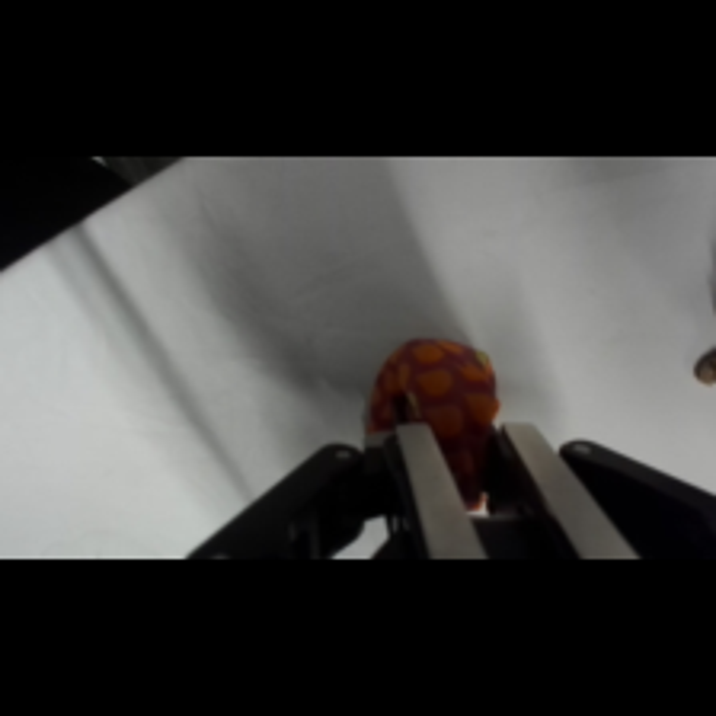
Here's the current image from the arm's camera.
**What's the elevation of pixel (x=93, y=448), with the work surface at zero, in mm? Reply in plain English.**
Measured up from the work surface, pixel (x=93, y=448) is at 0 mm.

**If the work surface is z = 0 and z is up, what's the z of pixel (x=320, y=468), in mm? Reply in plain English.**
Pixel (x=320, y=468) is 71 mm above the work surface.

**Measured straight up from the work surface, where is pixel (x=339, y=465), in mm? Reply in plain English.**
Relative to the work surface, the height of pixel (x=339, y=465) is 70 mm.

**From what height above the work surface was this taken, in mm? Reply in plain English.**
The camera is 161 mm above the work surface.

